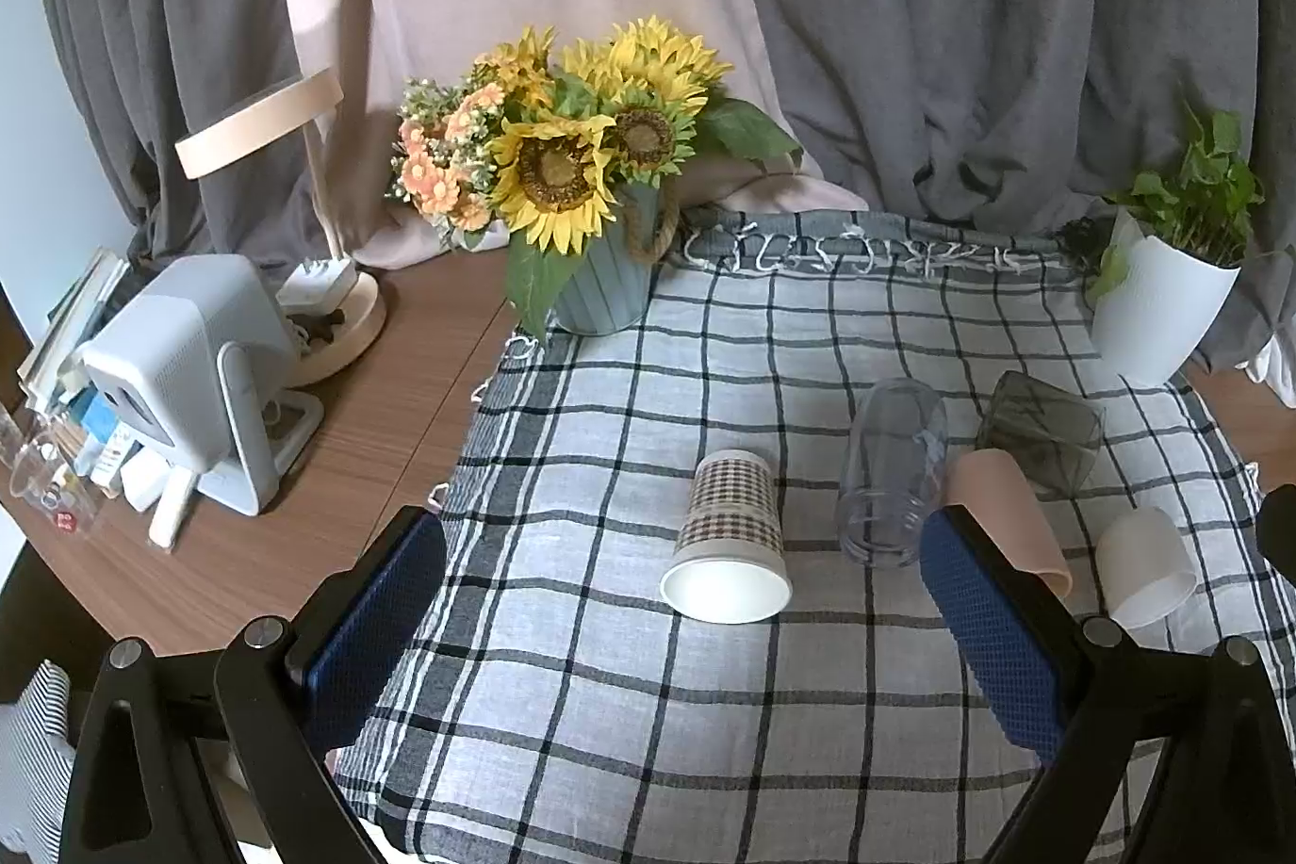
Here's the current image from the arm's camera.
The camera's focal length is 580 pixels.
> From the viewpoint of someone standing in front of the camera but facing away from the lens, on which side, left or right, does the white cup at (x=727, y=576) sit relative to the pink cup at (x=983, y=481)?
left
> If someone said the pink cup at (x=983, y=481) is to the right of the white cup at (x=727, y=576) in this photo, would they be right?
yes
